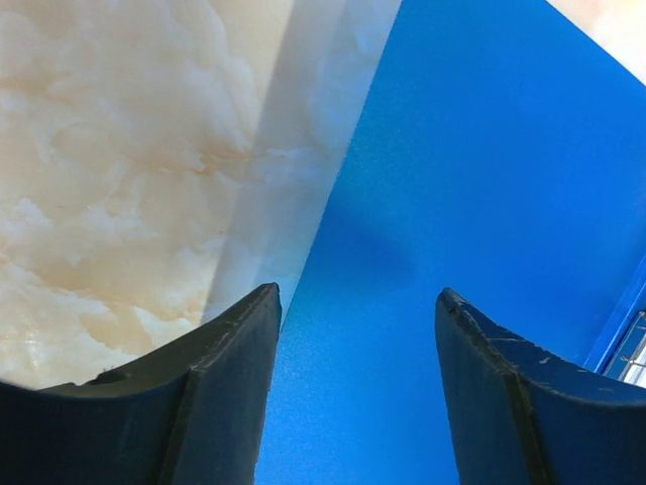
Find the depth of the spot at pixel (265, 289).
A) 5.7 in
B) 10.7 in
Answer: A) 5.7 in
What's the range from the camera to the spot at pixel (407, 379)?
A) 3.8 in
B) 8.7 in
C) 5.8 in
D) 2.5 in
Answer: B) 8.7 in
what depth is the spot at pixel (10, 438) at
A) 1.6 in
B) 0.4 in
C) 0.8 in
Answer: A) 1.6 in
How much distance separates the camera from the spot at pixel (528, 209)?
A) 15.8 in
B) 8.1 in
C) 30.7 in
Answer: B) 8.1 in
